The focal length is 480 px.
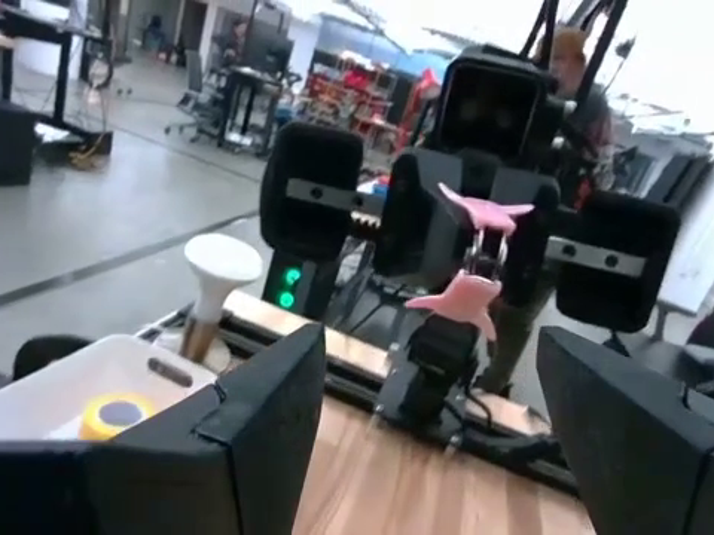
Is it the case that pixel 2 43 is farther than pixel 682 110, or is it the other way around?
pixel 682 110

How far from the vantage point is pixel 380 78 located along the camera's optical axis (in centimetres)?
480.8

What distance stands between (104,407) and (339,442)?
0.27m

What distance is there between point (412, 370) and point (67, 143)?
13.135 feet

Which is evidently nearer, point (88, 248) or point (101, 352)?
point (101, 352)

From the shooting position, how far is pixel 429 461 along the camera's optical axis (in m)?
0.61

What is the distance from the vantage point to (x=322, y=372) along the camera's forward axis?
0.10 m

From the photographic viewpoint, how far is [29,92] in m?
4.01

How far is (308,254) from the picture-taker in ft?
0.79

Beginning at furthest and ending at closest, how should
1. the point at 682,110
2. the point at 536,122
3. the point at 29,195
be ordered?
the point at 682,110
the point at 29,195
the point at 536,122

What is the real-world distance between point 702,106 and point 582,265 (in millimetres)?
5093

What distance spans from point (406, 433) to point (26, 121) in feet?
11.27

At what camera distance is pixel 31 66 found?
13.091 feet

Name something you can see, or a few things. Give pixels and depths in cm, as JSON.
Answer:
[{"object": "yellow tape roll", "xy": [116, 416], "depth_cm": 46.8}]

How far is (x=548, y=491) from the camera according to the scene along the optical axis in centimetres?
62.1

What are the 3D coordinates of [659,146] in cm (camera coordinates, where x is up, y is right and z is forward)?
(113.1, 282.0, 427.8)

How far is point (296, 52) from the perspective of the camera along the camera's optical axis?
5026 millimetres

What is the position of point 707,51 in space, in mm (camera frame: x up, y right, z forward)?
(1896, 3062, 3980)
